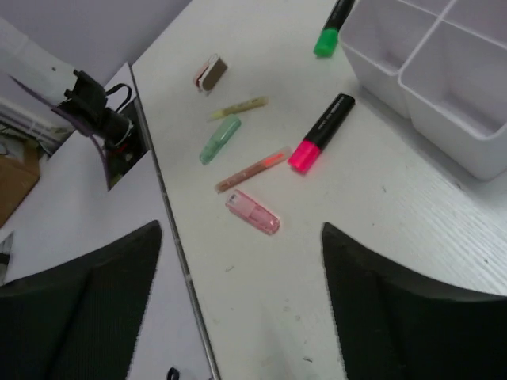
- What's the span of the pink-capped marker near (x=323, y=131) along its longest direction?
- approx. 10.6 cm
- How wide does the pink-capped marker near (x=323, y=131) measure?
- approx. 2.6 cm
